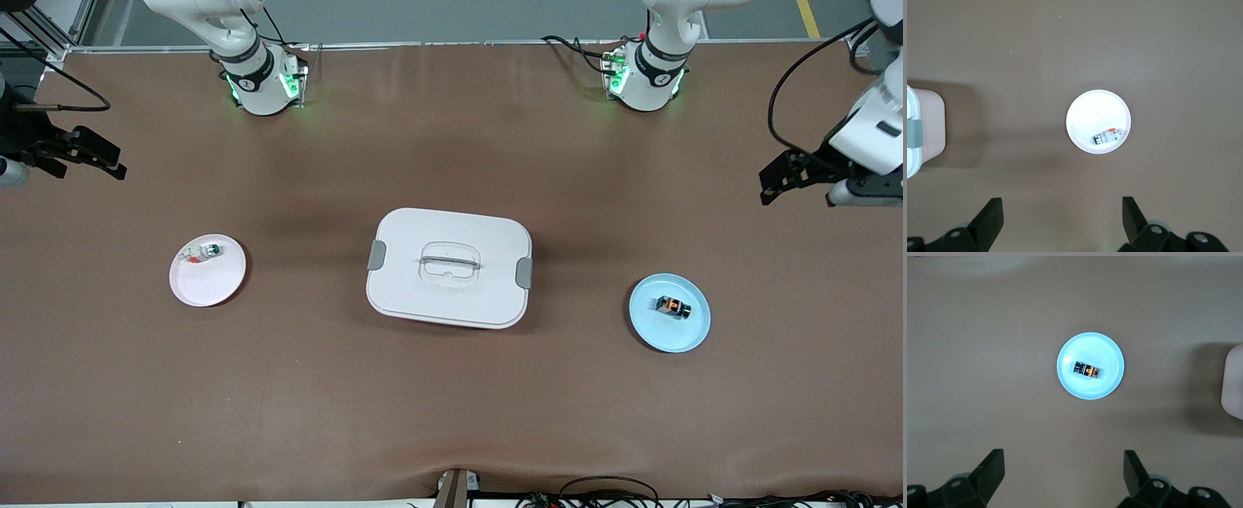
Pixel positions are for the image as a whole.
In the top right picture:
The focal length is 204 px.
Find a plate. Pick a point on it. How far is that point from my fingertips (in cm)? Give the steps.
Where the fingertips would meet: pixel (1062, 200), depth ≈ 16.4 cm
Plate: pixel (1091, 112), depth ≈ 59.2 cm
Ahead = object depth − fingertip depth = 59.2 − 16.4 = 42.8 cm
Right of the fingertips ≈ 5.4 cm
Down from the fingertips ≈ -10.1 cm
Straight-line distance = √(ahead² + right² + down²) = √(42.8² + 5.4² + (-10.1)²) = 44.3 cm
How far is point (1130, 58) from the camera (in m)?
0.573
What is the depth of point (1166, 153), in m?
0.610
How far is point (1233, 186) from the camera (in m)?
0.621
